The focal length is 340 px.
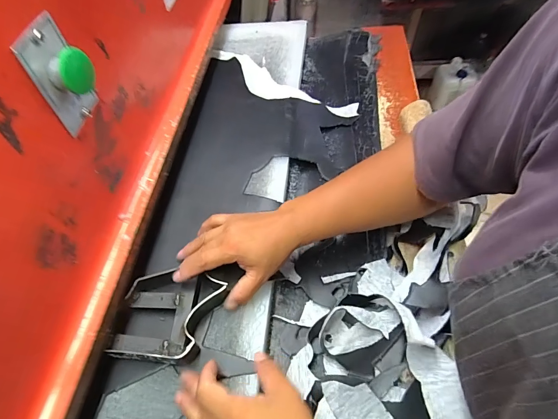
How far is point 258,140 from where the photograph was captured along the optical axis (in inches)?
22.64

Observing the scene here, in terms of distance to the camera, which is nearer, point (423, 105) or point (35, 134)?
point (35, 134)

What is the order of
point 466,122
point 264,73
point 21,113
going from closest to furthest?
1. point 21,113
2. point 466,122
3. point 264,73

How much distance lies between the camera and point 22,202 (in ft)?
0.85

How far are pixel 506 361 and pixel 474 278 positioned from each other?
5.3 centimetres

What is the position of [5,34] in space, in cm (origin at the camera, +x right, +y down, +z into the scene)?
(-20.5, -13.2, 23.3)

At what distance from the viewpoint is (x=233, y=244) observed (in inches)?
15.25

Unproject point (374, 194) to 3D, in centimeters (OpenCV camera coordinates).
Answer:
(10.8, -1.7, 40.6)

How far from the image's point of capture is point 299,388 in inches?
14.91

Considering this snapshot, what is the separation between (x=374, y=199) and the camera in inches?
16.04

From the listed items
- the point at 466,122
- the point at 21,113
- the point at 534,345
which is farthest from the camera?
the point at 466,122

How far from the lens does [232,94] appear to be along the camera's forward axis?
0.65m

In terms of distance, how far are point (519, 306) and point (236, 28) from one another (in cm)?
79.8

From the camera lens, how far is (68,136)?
30.3 centimetres

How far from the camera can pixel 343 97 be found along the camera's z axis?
26.28 inches

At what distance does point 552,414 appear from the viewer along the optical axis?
20.4cm

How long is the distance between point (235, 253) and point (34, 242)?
0.649 feet

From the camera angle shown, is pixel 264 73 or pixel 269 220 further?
pixel 264 73

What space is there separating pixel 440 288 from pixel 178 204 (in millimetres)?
365

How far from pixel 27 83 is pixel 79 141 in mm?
73

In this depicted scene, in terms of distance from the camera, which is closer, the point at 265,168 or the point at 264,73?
the point at 265,168

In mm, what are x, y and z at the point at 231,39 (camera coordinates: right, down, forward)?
(-112, -391, 770)

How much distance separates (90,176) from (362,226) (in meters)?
0.32
